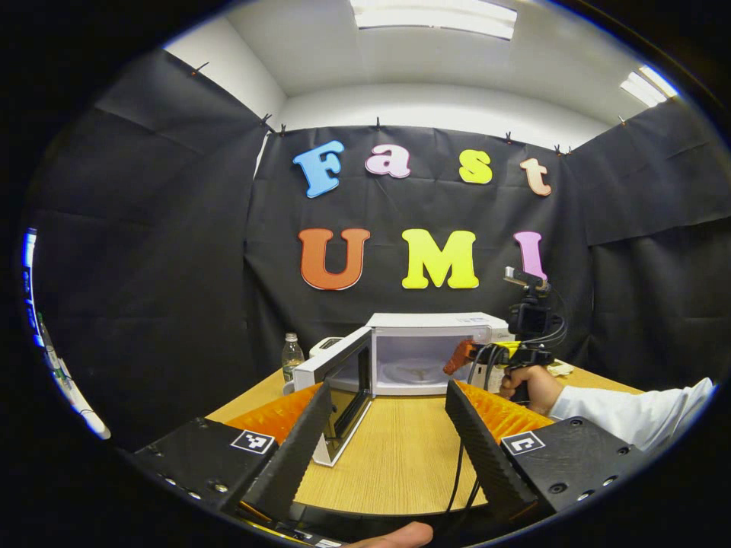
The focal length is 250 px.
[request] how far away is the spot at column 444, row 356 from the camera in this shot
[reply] Its depth is about 659 millimeters.
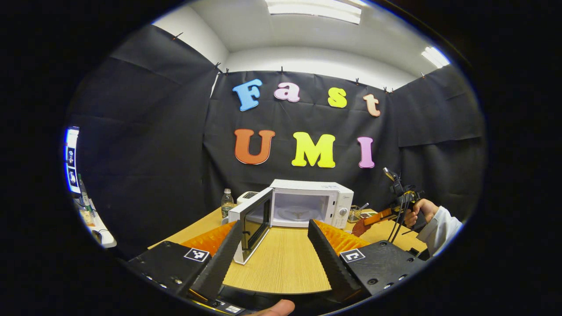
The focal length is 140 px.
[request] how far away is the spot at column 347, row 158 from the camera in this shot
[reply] Its depth is about 1014 millimeters.
